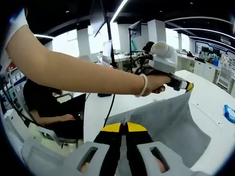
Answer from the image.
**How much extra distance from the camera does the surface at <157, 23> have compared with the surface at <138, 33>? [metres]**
1.56 metres

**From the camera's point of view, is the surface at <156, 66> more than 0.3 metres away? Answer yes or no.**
no

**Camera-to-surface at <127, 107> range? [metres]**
0.40 metres

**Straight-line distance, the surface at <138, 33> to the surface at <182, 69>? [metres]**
2.65 metres

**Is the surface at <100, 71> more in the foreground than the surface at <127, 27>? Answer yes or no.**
yes

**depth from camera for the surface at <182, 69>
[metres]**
2.61 metres

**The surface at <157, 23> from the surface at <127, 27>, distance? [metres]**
1.91 metres

